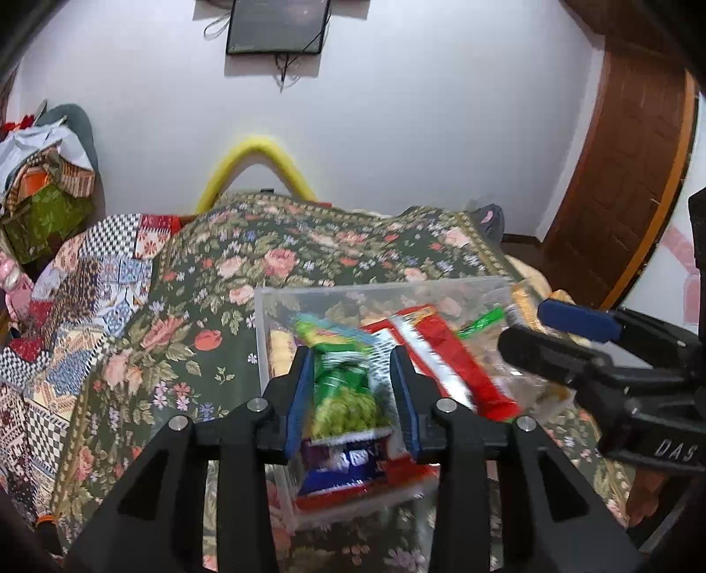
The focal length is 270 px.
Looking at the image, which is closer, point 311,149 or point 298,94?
point 298,94

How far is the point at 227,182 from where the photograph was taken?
1147mm

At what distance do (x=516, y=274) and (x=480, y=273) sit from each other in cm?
7.5

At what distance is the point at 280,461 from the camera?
67 mm

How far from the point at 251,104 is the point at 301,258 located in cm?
103.1

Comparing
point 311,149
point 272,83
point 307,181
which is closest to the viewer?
point 272,83

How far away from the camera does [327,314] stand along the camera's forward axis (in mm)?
220

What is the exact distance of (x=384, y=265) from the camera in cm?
38.4

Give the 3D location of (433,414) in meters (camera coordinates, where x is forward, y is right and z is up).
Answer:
(0.077, 0.025, -0.042)

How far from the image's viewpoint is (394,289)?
0.23 m

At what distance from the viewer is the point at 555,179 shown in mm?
1540

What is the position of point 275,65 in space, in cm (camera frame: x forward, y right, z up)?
(83.2, -33.1, 93.0)

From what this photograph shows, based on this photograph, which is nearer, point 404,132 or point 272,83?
point 272,83

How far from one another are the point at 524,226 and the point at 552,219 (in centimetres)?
26.8

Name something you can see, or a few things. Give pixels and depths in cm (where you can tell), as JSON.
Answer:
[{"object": "wooden door", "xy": [627, 176]}, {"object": "green pea snack bag", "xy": [342, 388], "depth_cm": 12.8}, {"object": "blue pack", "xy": [344, 467], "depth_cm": 13.8}, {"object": "floral bedspread", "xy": [274, 251], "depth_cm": 34.8}, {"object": "patchwork quilt", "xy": [66, 308]}, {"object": "clear plastic box", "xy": [375, 288]}]

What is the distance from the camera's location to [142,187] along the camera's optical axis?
997 mm

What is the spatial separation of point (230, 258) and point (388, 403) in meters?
0.30

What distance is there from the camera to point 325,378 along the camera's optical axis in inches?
5.01
